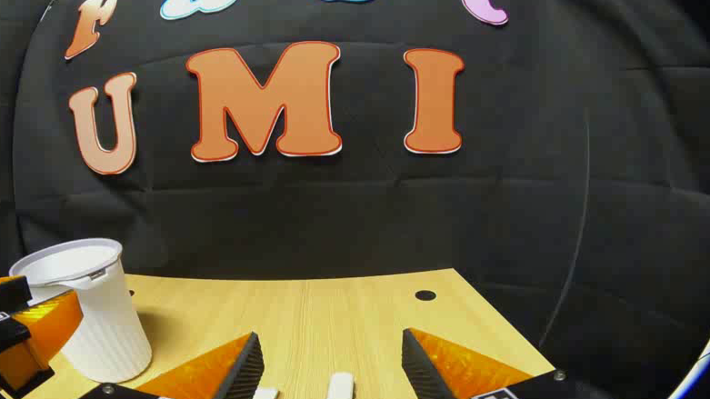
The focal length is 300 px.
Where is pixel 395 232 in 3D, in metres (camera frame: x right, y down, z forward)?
(0.105, 0.090, 0.748)

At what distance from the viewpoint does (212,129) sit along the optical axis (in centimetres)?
61.5

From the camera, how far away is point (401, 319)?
569 mm

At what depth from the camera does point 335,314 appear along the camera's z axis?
23.31 inches

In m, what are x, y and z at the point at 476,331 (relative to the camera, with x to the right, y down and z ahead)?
(0.254, 0.285, 0.510)

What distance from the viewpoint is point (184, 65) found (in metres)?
0.572

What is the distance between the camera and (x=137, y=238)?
0.666 metres

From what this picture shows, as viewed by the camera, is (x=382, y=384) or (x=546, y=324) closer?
(x=382, y=384)

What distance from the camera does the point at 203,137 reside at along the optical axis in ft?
2.025

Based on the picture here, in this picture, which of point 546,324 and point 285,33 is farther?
point 546,324

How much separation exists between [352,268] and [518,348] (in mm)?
468

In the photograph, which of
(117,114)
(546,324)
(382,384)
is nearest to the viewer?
(382,384)

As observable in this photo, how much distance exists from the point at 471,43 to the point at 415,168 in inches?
17.54

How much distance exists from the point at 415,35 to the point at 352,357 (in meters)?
0.822

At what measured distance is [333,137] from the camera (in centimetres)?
66.5

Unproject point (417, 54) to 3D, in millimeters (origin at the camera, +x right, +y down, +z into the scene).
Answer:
(168, -415, 663)

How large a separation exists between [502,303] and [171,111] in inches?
44.05

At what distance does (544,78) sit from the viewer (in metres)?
0.722

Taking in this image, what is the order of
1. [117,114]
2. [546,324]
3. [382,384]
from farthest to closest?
1. [546,324]
2. [117,114]
3. [382,384]

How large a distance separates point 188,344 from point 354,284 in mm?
428

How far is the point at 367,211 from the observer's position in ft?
2.370

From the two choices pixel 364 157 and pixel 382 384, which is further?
pixel 364 157

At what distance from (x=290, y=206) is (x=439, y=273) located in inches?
17.86
